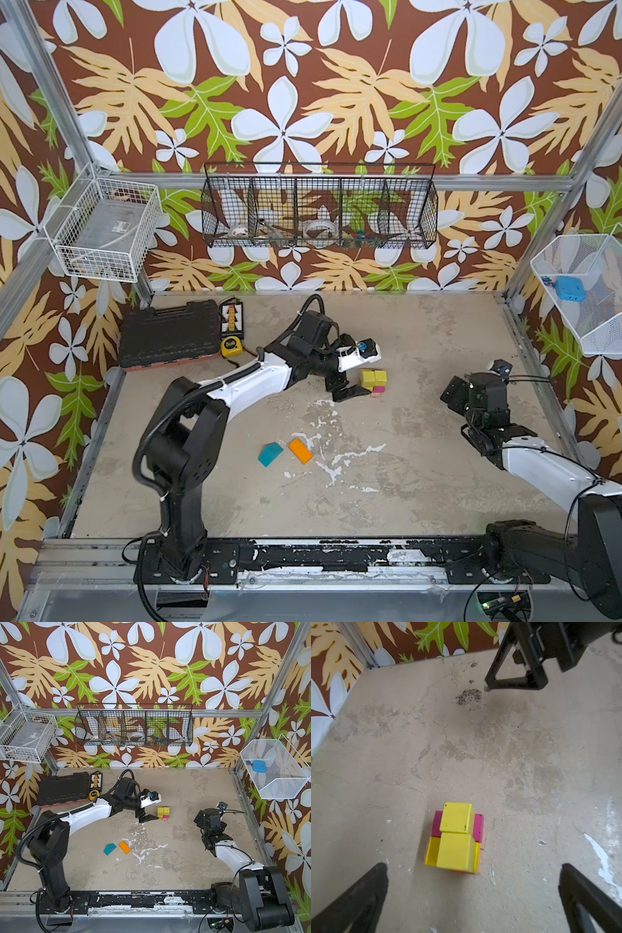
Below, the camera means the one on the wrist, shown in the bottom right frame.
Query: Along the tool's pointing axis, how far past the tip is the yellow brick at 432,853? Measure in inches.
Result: Approximately 3.0 inches.
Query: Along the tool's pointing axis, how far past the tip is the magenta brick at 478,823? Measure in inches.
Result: Approximately 3.8 inches.
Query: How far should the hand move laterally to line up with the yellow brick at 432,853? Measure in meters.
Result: Left by 0.045 meters.
